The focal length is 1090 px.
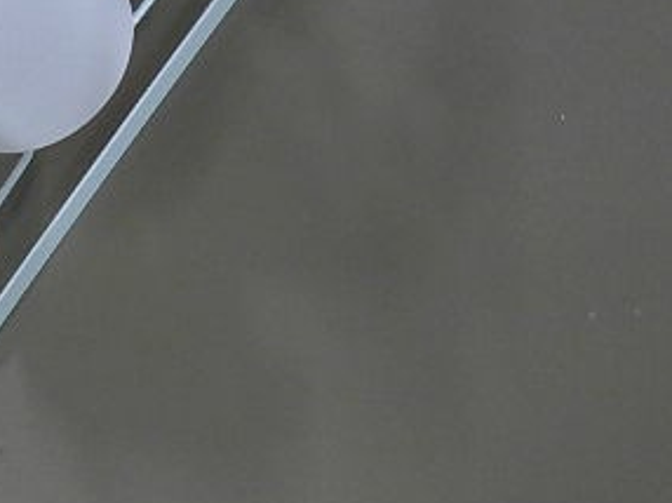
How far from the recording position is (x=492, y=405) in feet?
1.295

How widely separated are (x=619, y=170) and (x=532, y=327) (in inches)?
2.55

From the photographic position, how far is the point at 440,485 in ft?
1.290

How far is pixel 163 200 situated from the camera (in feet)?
1.398

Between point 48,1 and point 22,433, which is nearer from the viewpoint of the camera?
point 48,1

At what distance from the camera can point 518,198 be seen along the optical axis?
1.326 feet

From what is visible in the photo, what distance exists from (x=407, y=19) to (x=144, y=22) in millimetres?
104

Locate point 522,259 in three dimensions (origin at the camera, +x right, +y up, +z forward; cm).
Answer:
(6.8, -0.3, 40.1)

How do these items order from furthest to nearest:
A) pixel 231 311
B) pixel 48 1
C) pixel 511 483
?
1. pixel 231 311
2. pixel 511 483
3. pixel 48 1

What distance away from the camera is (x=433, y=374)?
0.400m

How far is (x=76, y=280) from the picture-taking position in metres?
0.427

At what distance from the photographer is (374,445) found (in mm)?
399

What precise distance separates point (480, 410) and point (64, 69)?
187 mm

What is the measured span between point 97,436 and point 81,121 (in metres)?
0.134

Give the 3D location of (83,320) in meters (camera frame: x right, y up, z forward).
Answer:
(-0.099, -0.027, 0.424)

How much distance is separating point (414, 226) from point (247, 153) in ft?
0.233

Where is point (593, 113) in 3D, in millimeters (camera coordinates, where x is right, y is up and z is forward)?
(93, 50, 405)

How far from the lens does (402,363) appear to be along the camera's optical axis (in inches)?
15.82

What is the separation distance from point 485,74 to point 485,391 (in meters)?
0.118

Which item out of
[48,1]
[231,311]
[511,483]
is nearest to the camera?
[48,1]

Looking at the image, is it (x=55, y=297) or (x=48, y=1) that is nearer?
(x=48, y=1)

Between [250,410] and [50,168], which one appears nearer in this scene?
[250,410]

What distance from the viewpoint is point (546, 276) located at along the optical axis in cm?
39.9
